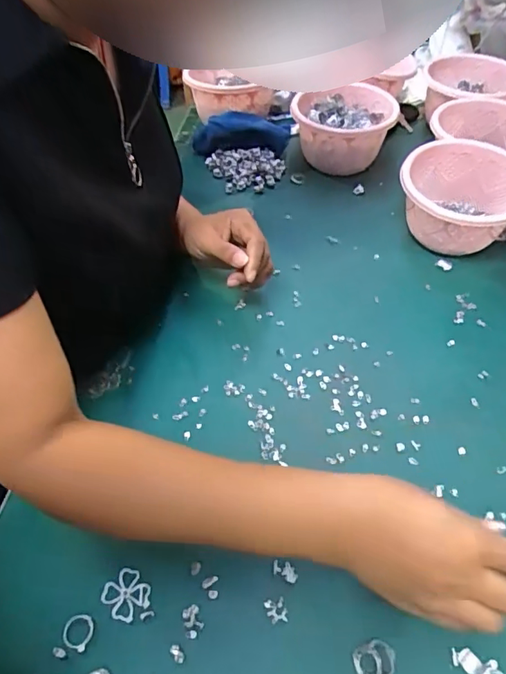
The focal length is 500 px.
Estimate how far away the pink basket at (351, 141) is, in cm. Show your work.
Endpoints: (290, 112), (400, 112)
Real span ~ 16.3 cm
Span in the image = 400 - 290 = 110 px
Depth = focal length * real span / span in the image = 500 * 16.3 / 110 = 74.1 cm
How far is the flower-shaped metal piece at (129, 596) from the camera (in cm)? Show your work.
Endpoints: (126, 567), (126, 624)
Real span ~ 4.4 cm
Span in the image = 624 - 567 = 57 px
Depth = focal length * real span / span in the image = 500 * 4.4 / 57 = 38.6 cm
